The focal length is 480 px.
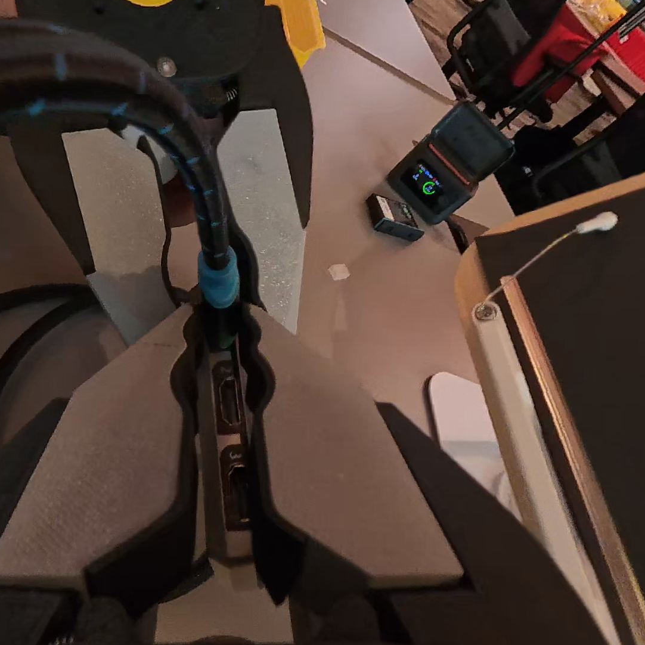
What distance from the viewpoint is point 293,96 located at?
0.541 feet

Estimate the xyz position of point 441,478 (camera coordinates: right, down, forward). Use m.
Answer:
(0.018, 0.026, 0.083)

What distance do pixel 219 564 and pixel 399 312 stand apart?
1.119 feet

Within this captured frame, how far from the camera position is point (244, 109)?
0.157 m

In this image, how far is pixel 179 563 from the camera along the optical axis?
0.222 ft

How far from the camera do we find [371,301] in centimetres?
41.1

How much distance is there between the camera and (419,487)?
8.0cm

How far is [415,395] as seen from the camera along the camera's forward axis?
1.260ft

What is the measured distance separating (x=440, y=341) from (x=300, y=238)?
0.302m

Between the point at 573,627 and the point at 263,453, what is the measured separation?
0.046m

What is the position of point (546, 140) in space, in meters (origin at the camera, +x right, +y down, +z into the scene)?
(1.090, -0.916, 2.841)

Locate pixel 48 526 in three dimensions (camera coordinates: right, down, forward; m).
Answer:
(-0.040, 0.030, 0.061)

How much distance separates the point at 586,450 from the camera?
0.877ft

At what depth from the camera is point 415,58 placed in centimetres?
82.4

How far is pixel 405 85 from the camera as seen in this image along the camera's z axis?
29.01 inches
